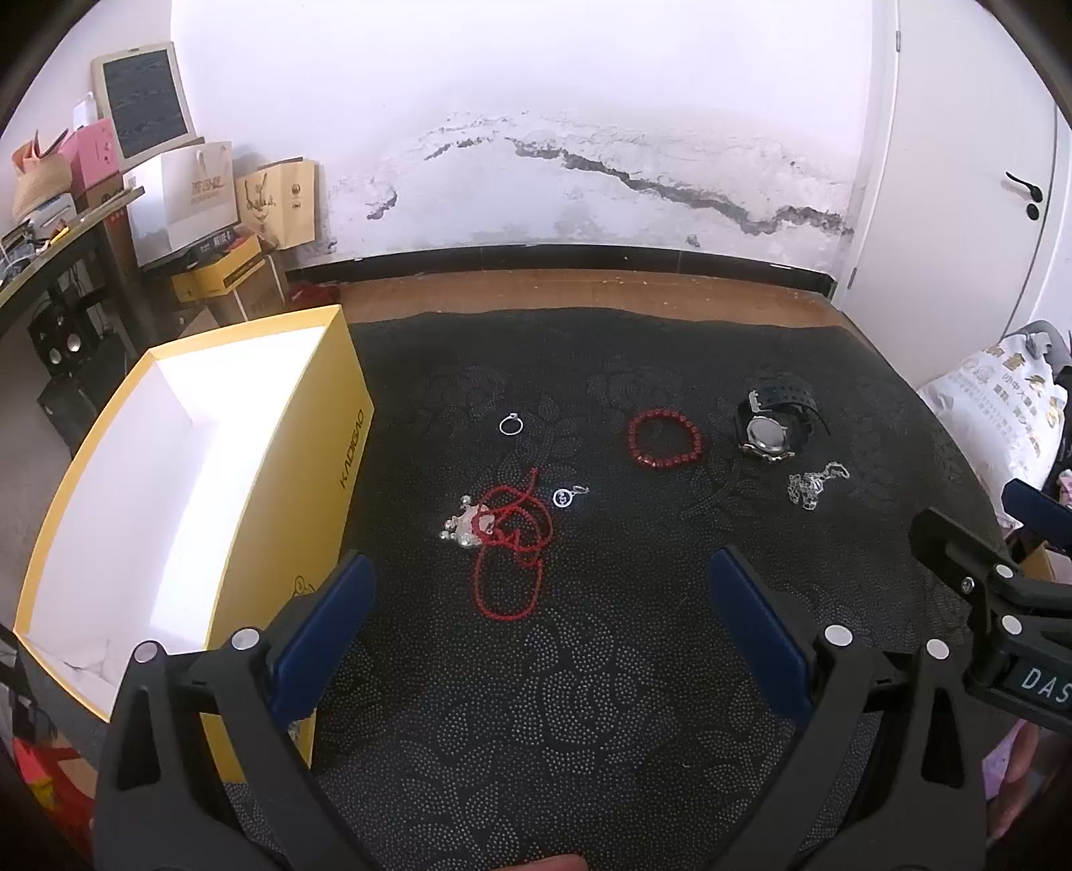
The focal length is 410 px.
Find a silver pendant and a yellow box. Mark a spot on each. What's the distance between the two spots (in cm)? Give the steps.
Silver pendant: pixel (459, 530), depth ~ 26.6 cm
Yellow box: pixel (202, 500), depth ~ 26.9 cm
Offset across the image ~ 24.4 cm
Depth offset = 26.9 - 26.6 = 0.3 cm
Straight-line distance = sqrt(offset across the image**2 + depth offset**2) = sqrt(24.4**2 + 0.3**2) = 24.4 cm
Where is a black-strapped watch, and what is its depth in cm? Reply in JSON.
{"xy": [783, 400], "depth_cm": 27.0}
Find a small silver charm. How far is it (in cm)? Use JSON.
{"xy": [805, 488], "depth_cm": 28.5}
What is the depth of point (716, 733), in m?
0.17
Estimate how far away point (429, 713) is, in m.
0.18
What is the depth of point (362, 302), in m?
1.41
